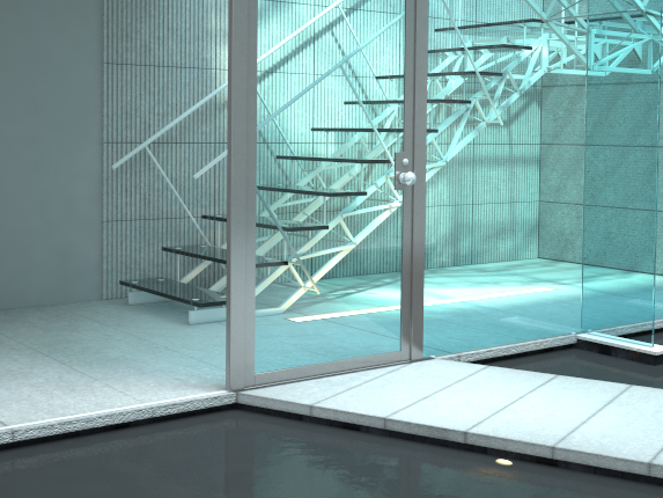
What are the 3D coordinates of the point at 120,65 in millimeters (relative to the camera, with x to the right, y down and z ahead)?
(-1085, -945, 5256)

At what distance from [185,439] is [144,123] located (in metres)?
2.57

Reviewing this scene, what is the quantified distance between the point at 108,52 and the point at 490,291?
236 cm

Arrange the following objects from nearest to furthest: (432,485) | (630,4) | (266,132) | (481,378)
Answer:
(432,485)
(266,132)
(481,378)
(630,4)

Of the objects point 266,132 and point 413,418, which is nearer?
point 413,418

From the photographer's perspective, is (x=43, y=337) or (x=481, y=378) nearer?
(x=481, y=378)

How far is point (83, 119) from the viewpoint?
204 inches

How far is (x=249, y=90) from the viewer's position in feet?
11.3

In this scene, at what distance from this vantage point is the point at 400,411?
3.28 meters

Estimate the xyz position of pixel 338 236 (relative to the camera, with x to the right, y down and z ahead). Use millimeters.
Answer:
(25, -45, 3727)

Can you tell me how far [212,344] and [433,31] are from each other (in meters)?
1.56

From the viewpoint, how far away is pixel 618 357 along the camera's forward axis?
435 cm

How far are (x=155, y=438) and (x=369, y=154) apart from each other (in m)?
1.28

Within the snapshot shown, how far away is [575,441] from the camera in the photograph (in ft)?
9.76

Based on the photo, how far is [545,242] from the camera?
4.38 meters

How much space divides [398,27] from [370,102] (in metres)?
0.31

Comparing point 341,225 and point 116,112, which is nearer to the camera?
point 341,225

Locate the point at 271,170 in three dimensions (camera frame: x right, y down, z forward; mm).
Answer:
(-207, -270, 3525)

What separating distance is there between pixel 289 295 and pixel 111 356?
33.8 inches

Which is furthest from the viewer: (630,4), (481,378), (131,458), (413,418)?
(630,4)

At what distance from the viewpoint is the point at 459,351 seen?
4139 millimetres

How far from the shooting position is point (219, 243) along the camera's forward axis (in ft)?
17.9

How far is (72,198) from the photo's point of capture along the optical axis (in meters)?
5.19
